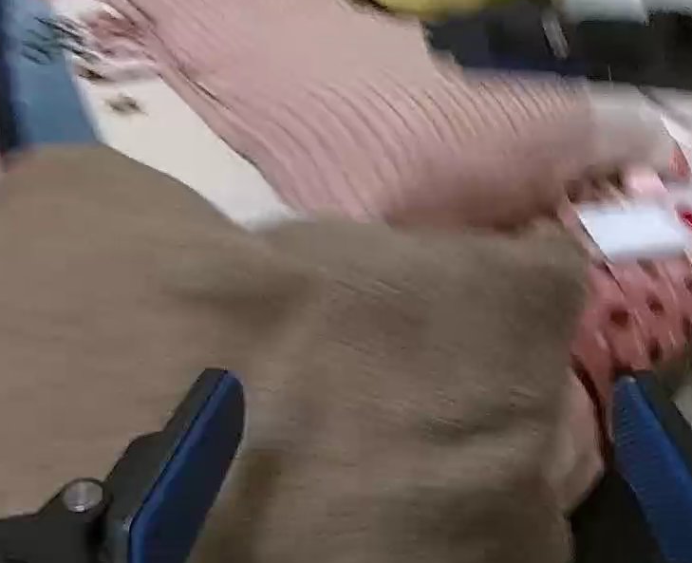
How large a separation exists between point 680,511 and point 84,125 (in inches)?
20.09

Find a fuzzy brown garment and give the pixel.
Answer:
(282, 369)

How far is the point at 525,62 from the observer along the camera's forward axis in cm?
11.5

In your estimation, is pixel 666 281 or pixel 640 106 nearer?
pixel 666 281

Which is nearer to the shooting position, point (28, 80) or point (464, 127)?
point (464, 127)

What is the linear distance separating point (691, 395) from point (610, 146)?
0.856ft

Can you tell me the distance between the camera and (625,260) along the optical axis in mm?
446

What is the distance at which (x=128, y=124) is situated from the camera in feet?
1.564

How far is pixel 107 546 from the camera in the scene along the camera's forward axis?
76mm

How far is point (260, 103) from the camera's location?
1.467 feet

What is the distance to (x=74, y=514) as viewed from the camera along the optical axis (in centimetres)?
7.9

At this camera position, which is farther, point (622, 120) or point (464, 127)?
point (622, 120)

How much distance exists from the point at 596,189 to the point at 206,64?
1.353 ft

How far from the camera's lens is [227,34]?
0.544 metres

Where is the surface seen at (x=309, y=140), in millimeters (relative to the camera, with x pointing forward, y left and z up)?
(402, 27, 99)

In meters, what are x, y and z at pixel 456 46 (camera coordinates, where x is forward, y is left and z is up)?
(0.119, -0.024, 0.052)

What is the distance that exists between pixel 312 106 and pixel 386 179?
0.318ft

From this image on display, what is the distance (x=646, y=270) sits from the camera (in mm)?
442
